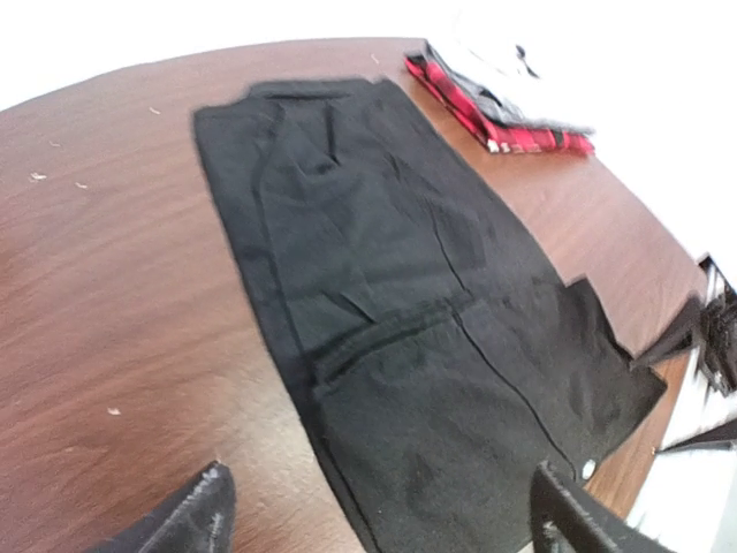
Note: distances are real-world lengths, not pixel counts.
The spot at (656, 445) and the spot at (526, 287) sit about 20.2 centimetres from each other.
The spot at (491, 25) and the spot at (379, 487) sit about 83.8 centimetres from each other.
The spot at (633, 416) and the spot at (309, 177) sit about 34.6 centimetres from each other.
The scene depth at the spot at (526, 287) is 32.0 centimetres.
